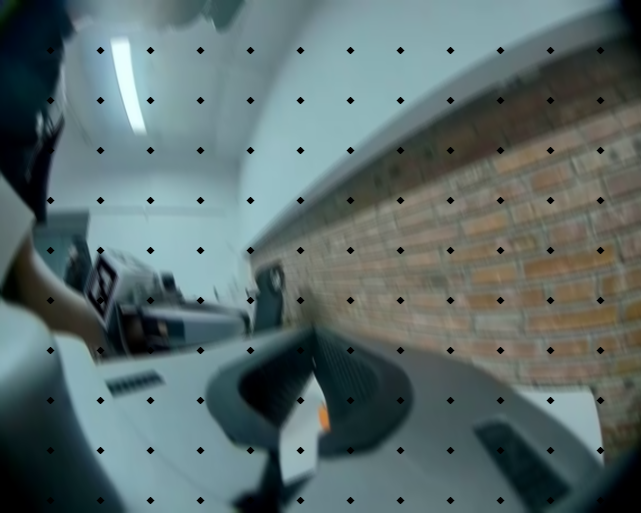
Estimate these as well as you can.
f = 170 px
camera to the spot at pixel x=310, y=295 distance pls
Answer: 95.5 cm.
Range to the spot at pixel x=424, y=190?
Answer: About 41.6 cm.
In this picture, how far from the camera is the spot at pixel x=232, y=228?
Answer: I'd say 242.2 cm.
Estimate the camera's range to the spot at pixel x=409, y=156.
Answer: Depth: 43.6 cm.
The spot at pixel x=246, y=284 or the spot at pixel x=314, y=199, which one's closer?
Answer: Looks like the spot at pixel x=314, y=199.
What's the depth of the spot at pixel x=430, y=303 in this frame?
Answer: Looks like 42.1 cm.
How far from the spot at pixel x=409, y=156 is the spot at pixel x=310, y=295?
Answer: Around 80.0 cm.
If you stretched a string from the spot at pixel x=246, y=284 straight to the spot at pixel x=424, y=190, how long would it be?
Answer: The distance is about 244.2 cm.
